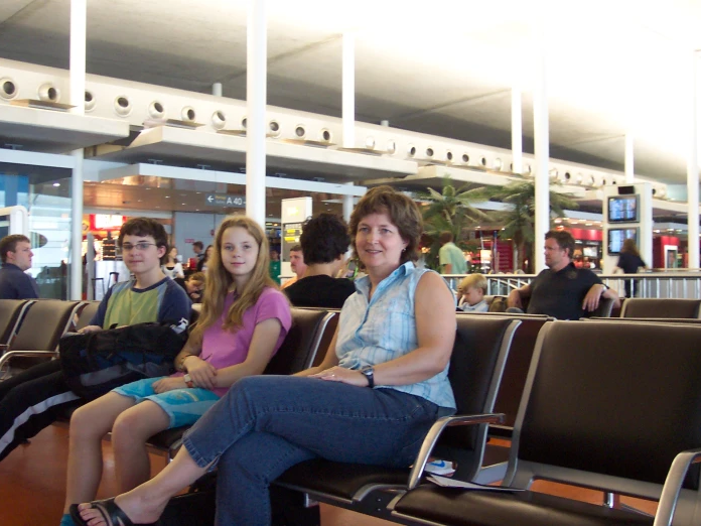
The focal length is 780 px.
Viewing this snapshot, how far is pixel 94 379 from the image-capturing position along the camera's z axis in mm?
3260

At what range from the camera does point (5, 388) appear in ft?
11.6

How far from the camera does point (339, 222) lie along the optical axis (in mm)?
4218

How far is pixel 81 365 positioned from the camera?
3.24 m

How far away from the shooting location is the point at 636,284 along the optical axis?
948 centimetres

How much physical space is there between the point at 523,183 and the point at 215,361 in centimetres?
1681

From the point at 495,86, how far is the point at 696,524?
1786 cm

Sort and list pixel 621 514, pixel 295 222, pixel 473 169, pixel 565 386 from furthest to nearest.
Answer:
pixel 473 169 → pixel 295 222 → pixel 565 386 → pixel 621 514

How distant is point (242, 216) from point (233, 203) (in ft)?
49.9

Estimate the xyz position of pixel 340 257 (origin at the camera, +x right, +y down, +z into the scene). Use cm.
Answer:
(-5, -3, 423)

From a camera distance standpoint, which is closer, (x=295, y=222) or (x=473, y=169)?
(x=295, y=222)

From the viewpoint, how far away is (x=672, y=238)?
116ft

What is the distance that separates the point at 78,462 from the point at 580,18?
13150 mm

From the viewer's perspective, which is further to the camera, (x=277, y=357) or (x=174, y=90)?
(x=174, y=90)

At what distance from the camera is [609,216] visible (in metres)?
16.1

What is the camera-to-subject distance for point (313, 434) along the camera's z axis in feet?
7.37

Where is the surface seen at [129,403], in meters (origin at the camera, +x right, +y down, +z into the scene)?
(-0.86, 0.54, 3.01)

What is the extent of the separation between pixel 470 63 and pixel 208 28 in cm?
582

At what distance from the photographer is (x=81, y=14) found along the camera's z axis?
11.9 meters

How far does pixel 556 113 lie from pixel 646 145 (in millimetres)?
6080

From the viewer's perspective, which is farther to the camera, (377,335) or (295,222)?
(295,222)

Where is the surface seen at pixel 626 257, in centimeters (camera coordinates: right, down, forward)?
(437, -9, 1235)

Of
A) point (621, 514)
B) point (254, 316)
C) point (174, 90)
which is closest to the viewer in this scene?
point (621, 514)
